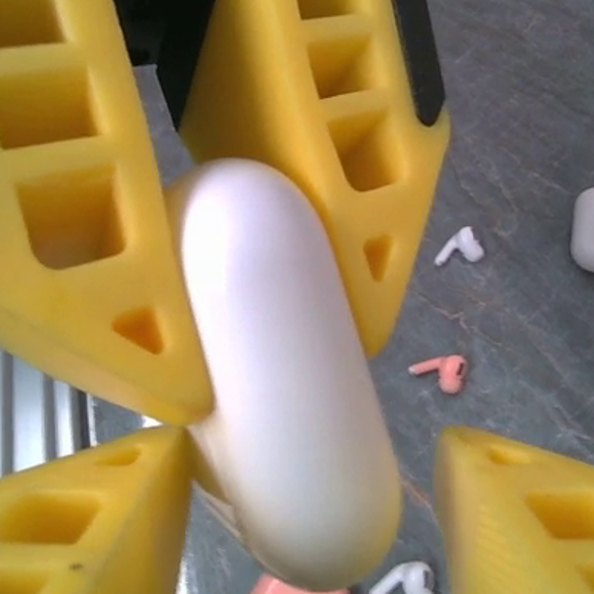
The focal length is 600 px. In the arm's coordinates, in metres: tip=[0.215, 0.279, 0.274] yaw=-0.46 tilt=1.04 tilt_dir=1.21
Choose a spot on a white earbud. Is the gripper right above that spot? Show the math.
White earbud: at (415, 577)
Spot straight below the gripper: (316, 454)
Offset right in the picture: about 0.007 m
Offset up in the picture: about -0.004 m
Picture right, in the arm's axes = (cos(yaw), sin(yaw)) = (cos(-0.46), sin(-0.46)) = (0.896, -0.444)
Picture up, in the arm's axes = (-sin(yaw), cos(yaw)) = (0.444, 0.896)
Move = offset right * picture right + offset up * picture up = 0.007 * (0.896, -0.444) + (-0.004) * (0.444, 0.896) = (0.004, -0.007) m
New position = tip + move = (0.215, 0.279) + (0.004, -0.007) = (0.219, 0.272) m
Distance to move = sqrt(0.004^2 + (-0.007)^2) = 0.008 m
Lined up (within 0.02 m)? 0.008 < 0.02, so yes
